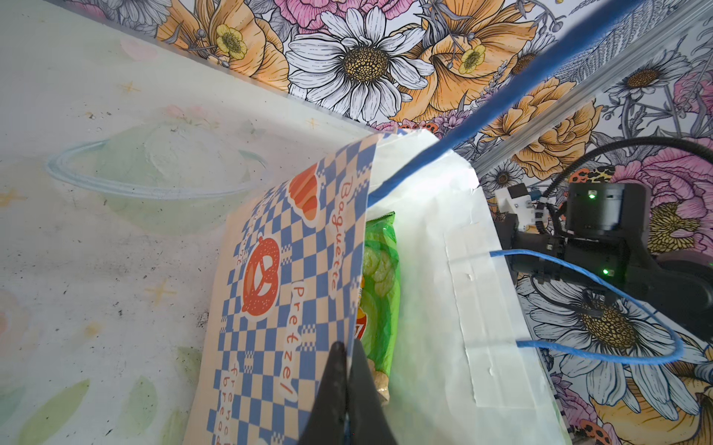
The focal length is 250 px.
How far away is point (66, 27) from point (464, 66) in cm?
76.5

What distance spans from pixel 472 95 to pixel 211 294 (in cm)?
74.2

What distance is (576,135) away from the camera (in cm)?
68.9

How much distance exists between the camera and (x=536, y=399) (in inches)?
7.21

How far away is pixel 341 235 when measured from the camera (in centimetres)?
10.9

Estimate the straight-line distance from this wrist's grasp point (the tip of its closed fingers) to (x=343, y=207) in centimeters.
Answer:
5.7

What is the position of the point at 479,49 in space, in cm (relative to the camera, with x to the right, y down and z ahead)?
(30.4, -35.7, 57.5)

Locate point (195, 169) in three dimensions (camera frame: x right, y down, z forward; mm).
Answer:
(-242, -67, 399)

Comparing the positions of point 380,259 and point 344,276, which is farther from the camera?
point 380,259

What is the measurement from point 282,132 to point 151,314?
36.9 centimetres

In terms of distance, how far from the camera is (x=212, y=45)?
0.518m

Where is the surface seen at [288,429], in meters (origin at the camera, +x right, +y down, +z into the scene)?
(-0.026, 0.090, 0.112)

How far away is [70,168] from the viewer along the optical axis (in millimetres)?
318

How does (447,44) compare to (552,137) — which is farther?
(552,137)

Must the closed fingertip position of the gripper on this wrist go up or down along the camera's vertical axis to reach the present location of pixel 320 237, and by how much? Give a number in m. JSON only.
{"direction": "up", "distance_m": 0.040}

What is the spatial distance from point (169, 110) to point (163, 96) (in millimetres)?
30

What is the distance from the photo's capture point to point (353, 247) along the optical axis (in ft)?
0.329

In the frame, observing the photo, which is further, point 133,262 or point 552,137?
point 552,137

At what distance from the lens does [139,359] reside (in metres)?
0.272

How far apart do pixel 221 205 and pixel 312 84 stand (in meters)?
0.372

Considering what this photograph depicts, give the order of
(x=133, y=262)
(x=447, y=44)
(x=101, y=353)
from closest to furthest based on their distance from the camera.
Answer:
(x=101, y=353), (x=133, y=262), (x=447, y=44)

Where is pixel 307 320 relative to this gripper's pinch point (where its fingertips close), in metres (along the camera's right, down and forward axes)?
(-0.018, -0.005, 0.023)

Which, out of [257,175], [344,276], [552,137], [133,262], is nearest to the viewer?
[344,276]

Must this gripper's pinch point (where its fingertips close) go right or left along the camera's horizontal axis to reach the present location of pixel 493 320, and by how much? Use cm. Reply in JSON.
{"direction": "right", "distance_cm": 12.9}

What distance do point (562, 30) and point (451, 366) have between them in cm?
72.8

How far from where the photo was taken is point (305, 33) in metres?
0.515

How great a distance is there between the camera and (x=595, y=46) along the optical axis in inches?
23.47
